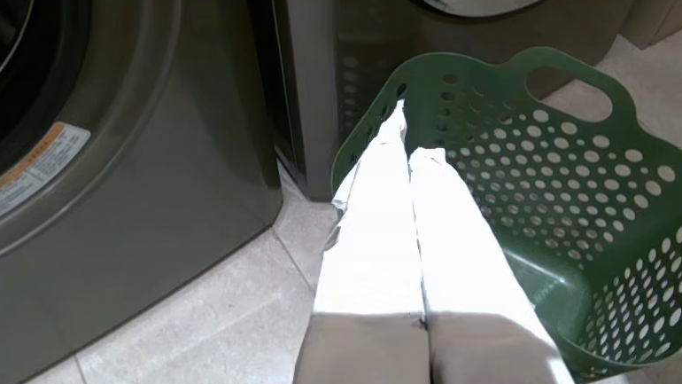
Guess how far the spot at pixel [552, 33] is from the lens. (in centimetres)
86.2 centimetres
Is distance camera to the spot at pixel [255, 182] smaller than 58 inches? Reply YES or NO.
YES
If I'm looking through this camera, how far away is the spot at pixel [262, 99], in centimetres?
70.4 centimetres
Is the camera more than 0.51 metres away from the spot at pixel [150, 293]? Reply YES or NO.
YES
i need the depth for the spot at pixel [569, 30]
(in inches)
35.0 inches
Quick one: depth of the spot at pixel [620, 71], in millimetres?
1070 millimetres
